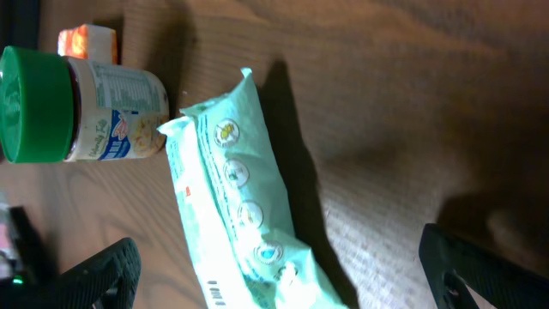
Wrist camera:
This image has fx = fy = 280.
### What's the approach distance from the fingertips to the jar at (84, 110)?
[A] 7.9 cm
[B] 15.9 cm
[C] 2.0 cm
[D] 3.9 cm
A

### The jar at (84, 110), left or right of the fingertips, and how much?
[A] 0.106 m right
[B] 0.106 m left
B

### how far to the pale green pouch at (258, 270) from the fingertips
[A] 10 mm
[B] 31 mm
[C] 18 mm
B

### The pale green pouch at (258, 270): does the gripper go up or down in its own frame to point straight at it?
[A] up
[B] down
B

